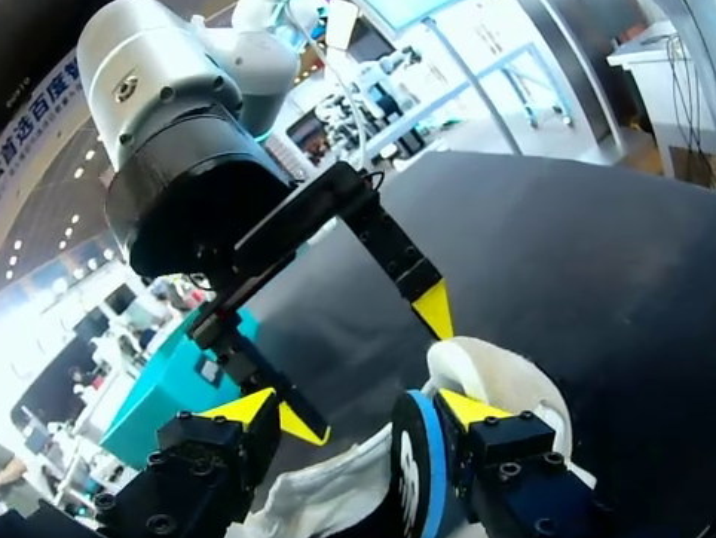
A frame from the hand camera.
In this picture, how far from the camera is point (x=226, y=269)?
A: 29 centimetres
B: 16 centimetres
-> B
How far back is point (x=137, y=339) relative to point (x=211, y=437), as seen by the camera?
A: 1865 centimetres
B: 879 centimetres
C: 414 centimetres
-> C
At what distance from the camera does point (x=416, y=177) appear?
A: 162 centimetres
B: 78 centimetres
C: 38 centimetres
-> B
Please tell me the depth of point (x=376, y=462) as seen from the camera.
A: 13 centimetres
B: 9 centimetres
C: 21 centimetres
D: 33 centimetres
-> A
